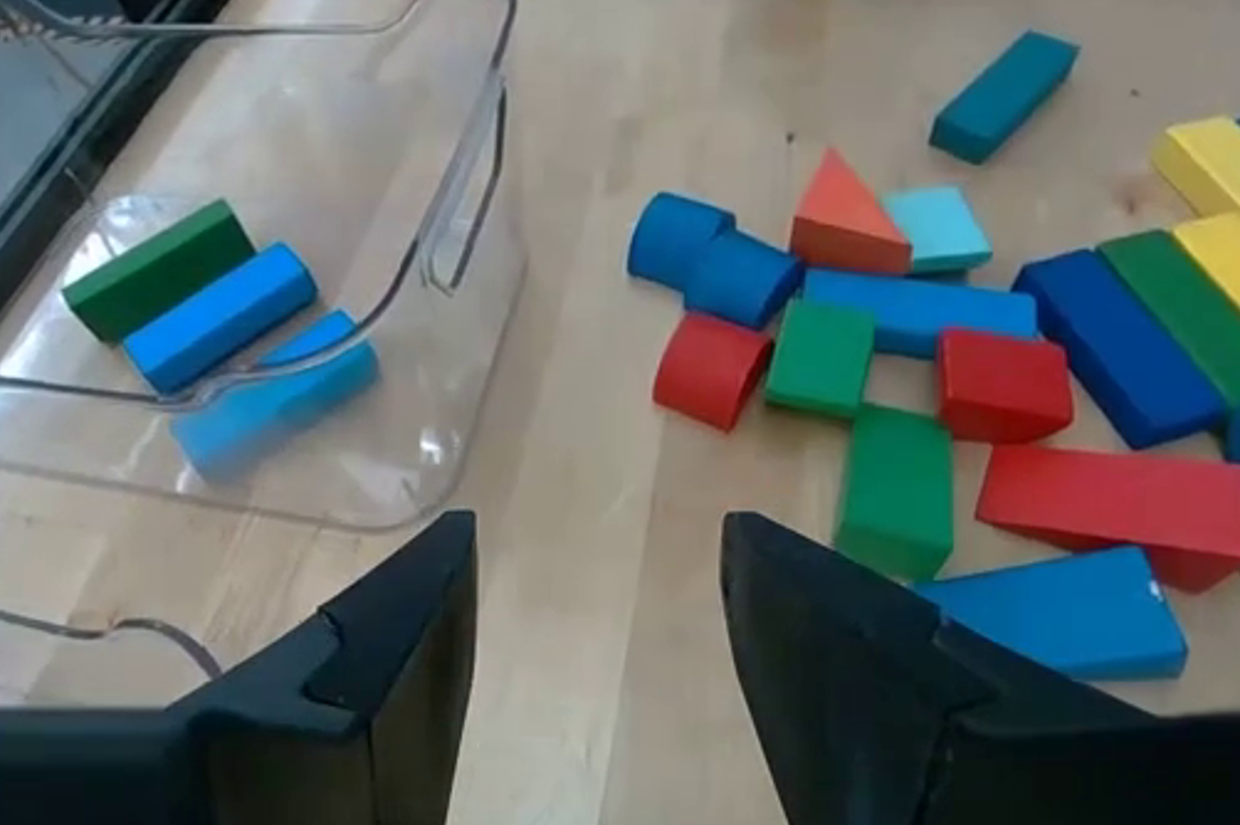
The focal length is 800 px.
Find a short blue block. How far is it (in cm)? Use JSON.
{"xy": [263, 290], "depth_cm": 31.1}
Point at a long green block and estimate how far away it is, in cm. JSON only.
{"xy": [137, 287], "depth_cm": 32.1}
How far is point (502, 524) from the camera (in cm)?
26.2
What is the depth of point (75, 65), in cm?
39.2
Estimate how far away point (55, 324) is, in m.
0.346
